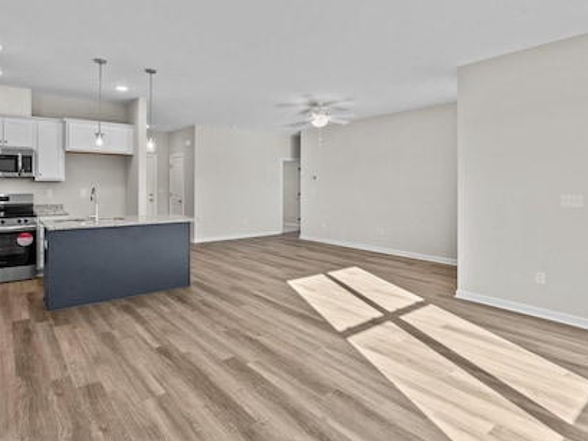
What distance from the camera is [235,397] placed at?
2404 mm

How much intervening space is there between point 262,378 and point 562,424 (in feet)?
5.84

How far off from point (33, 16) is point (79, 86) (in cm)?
225

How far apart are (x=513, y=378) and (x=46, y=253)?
14.5 ft

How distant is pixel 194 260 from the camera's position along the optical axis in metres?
6.47

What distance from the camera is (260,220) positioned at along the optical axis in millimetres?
9459

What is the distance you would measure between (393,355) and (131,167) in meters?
4.96

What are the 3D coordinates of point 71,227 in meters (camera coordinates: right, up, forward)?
(-2.42, -0.06, 3.79)

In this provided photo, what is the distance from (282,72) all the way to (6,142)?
397 centimetres

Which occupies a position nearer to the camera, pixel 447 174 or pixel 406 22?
pixel 406 22

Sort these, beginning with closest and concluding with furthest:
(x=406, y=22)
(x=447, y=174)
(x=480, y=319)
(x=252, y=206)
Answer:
1. (x=406, y=22)
2. (x=480, y=319)
3. (x=447, y=174)
4. (x=252, y=206)

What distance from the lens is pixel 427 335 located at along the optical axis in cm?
344

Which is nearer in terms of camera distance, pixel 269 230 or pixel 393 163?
pixel 393 163

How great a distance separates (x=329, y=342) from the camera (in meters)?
3.24

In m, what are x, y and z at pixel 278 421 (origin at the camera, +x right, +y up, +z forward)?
(-0.10, -1.13, 2.18)

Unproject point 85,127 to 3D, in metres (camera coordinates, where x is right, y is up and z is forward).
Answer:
(-3.24, 1.46, 5.29)

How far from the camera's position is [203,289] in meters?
4.74

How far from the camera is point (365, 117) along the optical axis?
745 cm

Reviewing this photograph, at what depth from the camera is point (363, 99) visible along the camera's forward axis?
5.92 metres

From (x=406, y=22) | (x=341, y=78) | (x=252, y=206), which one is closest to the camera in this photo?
(x=406, y=22)

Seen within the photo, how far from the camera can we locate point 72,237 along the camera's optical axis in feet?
12.9

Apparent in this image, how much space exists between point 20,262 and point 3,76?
254 centimetres

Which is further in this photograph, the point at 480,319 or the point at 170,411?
the point at 480,319
